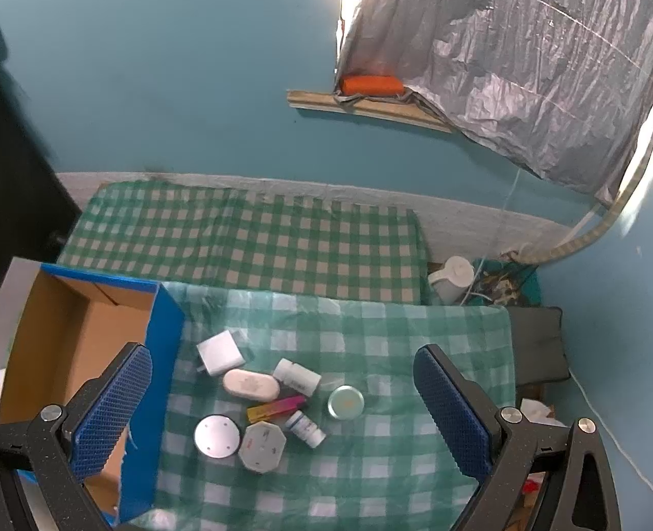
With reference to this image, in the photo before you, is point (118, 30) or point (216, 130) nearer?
point (118, 30)

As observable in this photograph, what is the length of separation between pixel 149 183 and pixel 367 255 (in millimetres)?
777

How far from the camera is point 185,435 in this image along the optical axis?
351mm

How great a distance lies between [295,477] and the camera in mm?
344

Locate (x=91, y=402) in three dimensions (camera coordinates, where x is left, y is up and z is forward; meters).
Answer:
(0.064, -0.039, 0.064)

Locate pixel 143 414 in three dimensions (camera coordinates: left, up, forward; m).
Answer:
(0.203, -0.174, 0.289)

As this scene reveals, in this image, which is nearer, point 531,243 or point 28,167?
point 28,167

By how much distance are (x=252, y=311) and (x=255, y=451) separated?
20.1 cm

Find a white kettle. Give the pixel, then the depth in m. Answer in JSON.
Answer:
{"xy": [451, 278], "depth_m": 1.037}

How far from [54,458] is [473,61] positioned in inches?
33.96

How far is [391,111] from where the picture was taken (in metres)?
0.673

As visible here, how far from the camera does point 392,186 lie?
94.0 centimetres

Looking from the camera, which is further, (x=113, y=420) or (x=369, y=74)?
(x=369, y=74)

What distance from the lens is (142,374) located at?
9.4 centimetres

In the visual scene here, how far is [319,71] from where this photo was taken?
62.6 cm

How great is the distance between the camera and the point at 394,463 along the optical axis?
36.3cm

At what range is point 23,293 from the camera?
0.400 m

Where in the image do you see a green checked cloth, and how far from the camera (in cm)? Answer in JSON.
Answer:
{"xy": [346, 489], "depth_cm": 34.1}

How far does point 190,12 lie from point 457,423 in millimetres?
787
